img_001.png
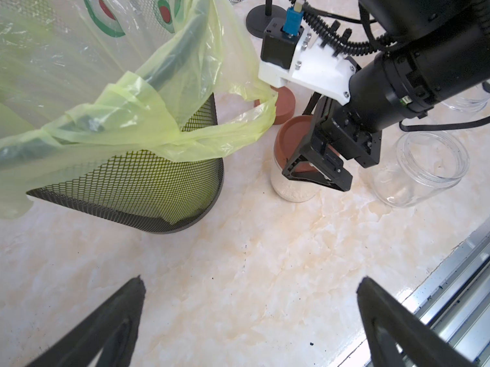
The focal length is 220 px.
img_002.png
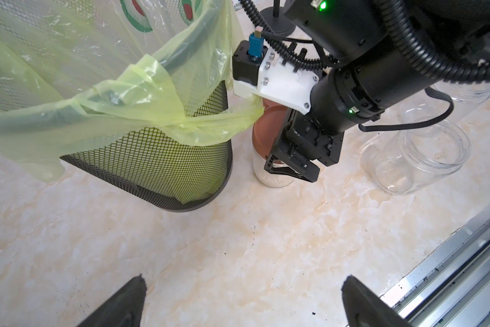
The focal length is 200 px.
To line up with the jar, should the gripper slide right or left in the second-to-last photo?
Right.
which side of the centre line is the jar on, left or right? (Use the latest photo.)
Right.
